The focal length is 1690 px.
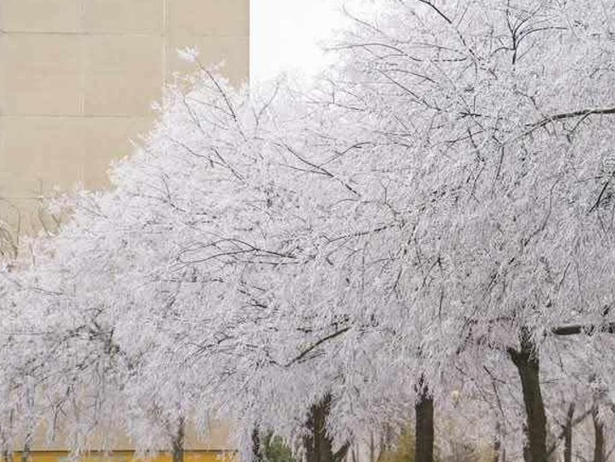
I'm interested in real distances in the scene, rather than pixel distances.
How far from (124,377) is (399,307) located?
62.9 feet

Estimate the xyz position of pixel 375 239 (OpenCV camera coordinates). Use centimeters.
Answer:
(81, 10, 2016)

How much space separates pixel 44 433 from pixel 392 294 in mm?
36386

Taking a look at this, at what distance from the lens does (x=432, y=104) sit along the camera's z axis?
17656 millimetres

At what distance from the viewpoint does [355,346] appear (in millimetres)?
25284

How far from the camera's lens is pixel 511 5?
18305mm

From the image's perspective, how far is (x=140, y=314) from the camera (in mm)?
32504

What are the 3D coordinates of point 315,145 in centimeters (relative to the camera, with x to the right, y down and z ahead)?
(12, -136, 2701)

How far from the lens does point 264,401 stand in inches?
1186

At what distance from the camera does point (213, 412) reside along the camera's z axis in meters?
33.2

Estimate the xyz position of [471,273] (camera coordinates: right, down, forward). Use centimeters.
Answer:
(189, 48, 1939)

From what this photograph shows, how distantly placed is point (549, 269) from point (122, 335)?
56.0 feet

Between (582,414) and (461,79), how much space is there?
46823 millimetres

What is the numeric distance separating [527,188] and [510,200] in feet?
1.42

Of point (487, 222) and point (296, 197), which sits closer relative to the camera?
point (487, 222)

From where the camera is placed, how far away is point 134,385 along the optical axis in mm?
37016

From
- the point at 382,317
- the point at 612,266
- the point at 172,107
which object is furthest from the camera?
the point at 172,107

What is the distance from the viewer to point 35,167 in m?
57.8

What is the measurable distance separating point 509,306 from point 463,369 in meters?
7.68

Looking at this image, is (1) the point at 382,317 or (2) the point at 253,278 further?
(2) the point at 253,278

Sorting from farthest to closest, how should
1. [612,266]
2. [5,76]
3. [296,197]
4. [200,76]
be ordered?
[5,76]
[200,76]
[296,197]
[612,266]

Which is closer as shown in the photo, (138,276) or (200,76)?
(138,276)

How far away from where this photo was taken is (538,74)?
56.2ft
